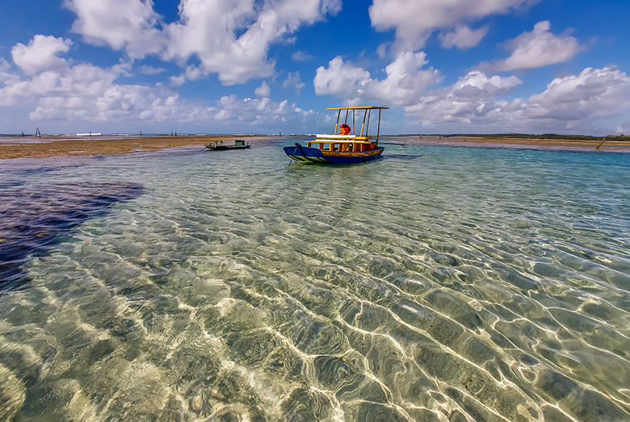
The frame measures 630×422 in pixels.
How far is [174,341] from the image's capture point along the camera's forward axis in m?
4.06

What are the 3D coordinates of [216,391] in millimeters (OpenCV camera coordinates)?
(-1327, 2446, 3301)

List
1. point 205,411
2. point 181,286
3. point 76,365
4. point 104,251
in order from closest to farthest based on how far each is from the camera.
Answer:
point 205,411, point 76,365, point 181,286, point 104,251

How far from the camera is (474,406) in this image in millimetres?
3176

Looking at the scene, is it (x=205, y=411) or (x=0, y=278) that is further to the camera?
(x=0, y=278)

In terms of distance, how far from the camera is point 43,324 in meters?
4.33

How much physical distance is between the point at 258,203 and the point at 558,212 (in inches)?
549

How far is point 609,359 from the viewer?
152 inches

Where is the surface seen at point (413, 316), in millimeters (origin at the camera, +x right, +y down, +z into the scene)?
(1901, 2033, 4691)

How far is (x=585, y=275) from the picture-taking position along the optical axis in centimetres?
603

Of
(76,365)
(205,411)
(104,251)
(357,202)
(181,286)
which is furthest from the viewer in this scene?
(357,202)

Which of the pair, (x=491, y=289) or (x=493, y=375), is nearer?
(x=493, y=375)

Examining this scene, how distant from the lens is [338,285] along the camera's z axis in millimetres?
5645

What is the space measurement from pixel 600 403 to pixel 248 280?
235 inches

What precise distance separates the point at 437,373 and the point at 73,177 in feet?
84.5

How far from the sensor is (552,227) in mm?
9094

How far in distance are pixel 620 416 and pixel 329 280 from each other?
4.56 m

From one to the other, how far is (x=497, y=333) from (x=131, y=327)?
650 centimetres

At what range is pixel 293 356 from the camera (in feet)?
12.6

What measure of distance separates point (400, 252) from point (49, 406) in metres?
7.23

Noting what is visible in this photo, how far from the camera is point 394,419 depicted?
3.05 meters

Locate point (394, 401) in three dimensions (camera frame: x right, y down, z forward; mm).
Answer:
(1056, 2531, 3242)
